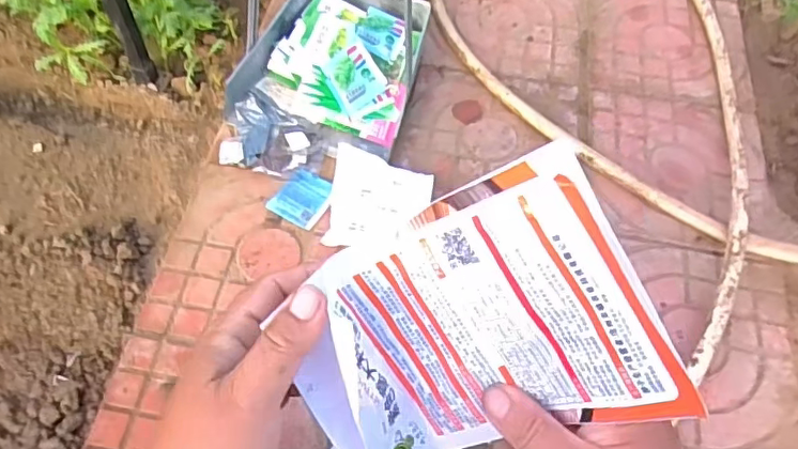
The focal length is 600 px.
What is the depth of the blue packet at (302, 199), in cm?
92.2
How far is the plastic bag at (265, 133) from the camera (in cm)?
98.2
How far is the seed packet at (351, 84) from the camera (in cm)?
99.5
